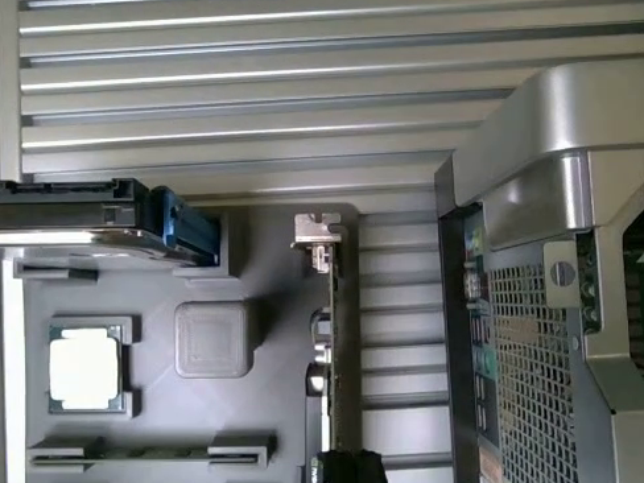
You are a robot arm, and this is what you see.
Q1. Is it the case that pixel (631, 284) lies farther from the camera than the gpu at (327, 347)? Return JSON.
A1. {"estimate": true}

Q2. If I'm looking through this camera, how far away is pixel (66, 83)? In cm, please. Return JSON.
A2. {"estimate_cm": 36}

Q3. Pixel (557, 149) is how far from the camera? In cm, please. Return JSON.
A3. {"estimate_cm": 18}

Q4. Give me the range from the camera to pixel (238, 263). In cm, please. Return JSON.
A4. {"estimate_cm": 33}

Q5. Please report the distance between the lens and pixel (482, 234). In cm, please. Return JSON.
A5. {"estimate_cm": 30}

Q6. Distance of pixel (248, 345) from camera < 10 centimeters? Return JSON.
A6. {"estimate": false}

